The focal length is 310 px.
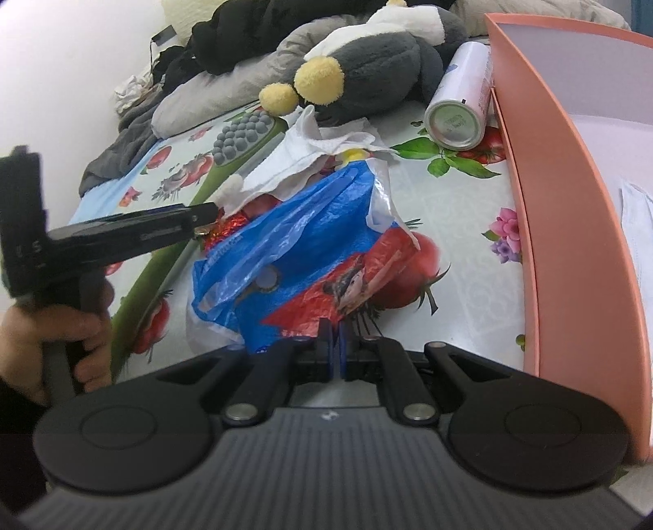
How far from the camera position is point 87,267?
0.135 metres

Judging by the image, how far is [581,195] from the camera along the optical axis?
0.235 feet

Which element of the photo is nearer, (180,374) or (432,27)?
(180,374)

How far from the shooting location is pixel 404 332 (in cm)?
18.2

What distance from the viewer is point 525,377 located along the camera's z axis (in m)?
0.066

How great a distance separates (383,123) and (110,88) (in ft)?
6.154

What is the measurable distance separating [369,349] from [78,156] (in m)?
1.749

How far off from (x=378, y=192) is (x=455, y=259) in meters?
0.079

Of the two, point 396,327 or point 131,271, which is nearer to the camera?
point 396,327

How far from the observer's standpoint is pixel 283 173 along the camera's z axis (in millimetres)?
277

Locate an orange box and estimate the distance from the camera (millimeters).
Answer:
(551, 204), 109 millimeters

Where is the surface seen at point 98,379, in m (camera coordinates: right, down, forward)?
(-0.170, 0.092, 0.159)

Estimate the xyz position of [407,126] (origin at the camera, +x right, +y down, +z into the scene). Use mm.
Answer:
(86, -144, 311)

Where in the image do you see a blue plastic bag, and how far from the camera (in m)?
(294, 244), 0.163 m

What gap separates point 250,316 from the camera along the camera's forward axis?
0.155m

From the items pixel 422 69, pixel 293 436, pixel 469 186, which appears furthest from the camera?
pixel 422 69

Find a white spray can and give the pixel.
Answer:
[461, 106]

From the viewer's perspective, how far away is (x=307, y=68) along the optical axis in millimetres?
251

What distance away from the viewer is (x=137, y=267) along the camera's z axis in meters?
0.335

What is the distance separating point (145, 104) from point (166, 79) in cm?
11.4
